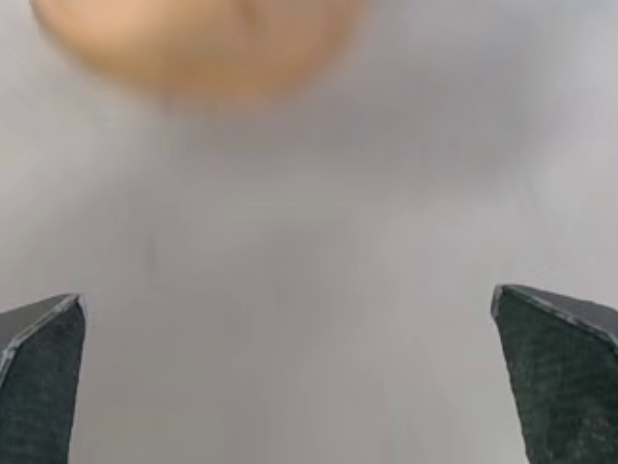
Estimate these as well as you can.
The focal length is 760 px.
the spot at (543, 129) range from camera: 10 inches
straight-line distance the spot at (158, 257) to the spot at (312, 122): 3 inches
camera-to-spot at (520, 162) distance: 10 inches
nearest pick (the spot at (158, 257), the spot at (312, 122)): the spot at (158, 257)
the spot at (162, 85) observed depth: 9 inches
